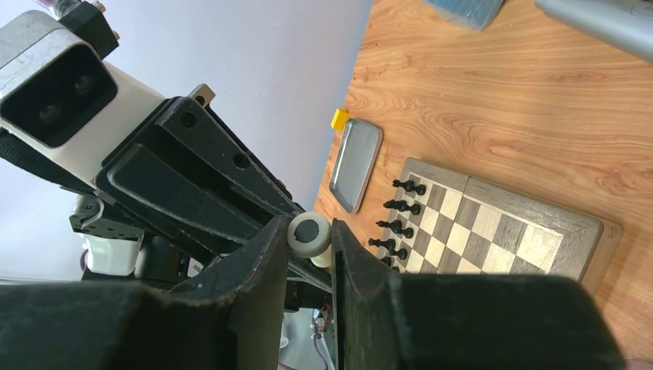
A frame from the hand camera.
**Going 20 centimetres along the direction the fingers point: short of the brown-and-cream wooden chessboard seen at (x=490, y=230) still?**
Nope

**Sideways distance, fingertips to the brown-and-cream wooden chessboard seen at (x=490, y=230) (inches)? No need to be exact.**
right 7

